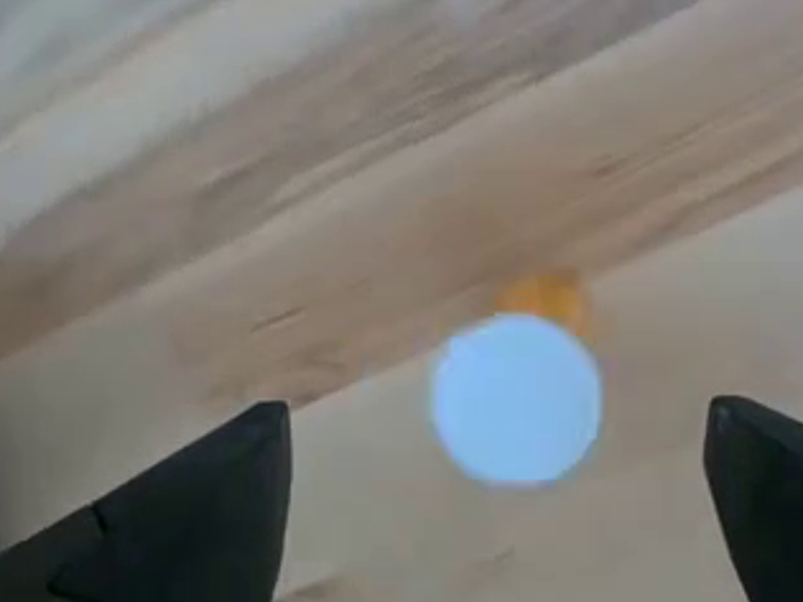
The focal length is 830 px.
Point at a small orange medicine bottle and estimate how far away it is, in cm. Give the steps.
Position in the image: (516, 401)
Edges: (429, 381), (602, 381)
Span in pixels = 602 - 429 = 173 px
Physical span ≈ 2.7 cm
Distance = focal length * physical span / span in pixels = 830 * 2.7 / 173 = 13.0 cm
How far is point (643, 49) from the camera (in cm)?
16.9
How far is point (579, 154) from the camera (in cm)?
17.6
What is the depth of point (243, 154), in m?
0.190
